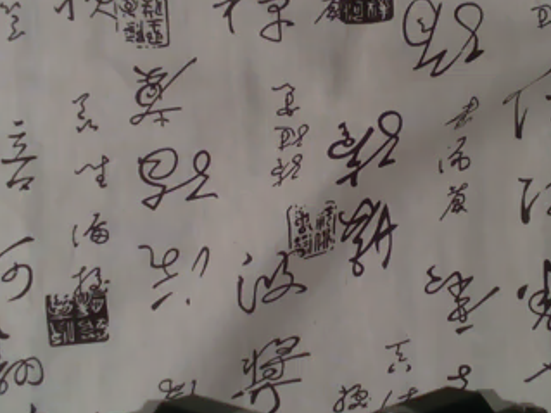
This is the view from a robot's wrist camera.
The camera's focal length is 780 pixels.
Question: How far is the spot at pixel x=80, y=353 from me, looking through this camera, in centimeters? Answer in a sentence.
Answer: The distance from the camera to the spot at pixel x=80, y=353 is 41.9 centimeters.

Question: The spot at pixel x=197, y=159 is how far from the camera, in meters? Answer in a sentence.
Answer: Seen from the camera, the spot at pixel x=197, y=159 lies at a depth of 0.410 meters.

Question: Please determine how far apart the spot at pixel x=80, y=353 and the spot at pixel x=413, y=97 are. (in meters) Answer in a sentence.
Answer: The actual distance between the spot at pixel x=80, y=353 and the spot at pixel x=413, y=97 is close to 0.218 meters.

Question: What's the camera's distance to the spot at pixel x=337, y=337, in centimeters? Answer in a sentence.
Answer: From the lens, the spot at pixel x=337, y=337 is about 41.3 centimeters away.

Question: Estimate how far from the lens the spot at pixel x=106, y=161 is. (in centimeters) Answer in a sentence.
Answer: From the lens, the spot at pixel x=106, y=161 is about 41.5 centimeters away.

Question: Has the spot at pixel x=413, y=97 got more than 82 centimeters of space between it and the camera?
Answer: no

